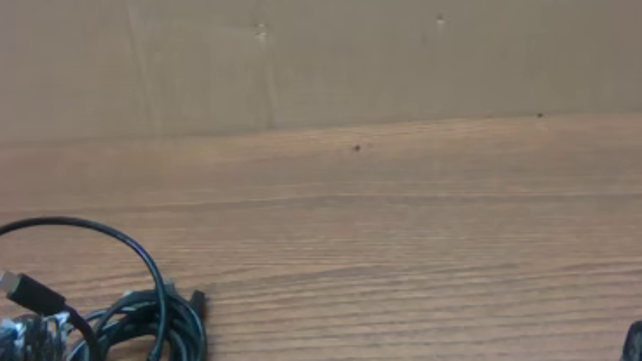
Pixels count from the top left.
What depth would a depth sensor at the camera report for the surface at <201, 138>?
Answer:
664 mm
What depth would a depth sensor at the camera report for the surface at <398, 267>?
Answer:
408 mm
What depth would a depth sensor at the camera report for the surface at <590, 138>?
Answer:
535 mm
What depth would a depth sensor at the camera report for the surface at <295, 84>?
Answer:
628 mm
